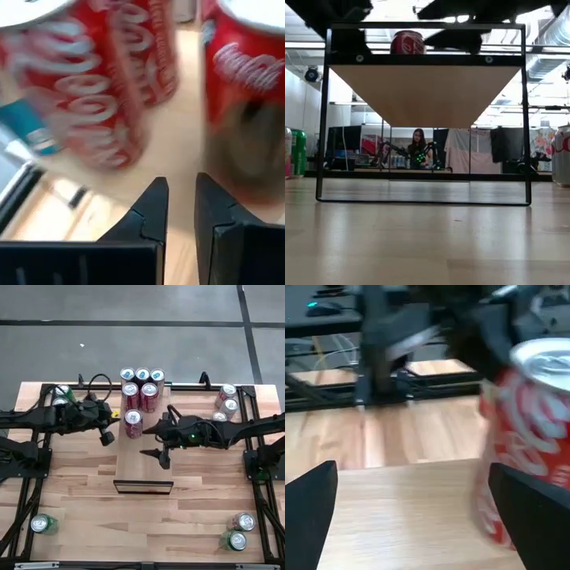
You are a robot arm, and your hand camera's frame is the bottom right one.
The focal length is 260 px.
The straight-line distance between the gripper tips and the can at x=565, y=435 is 6.1 cm.
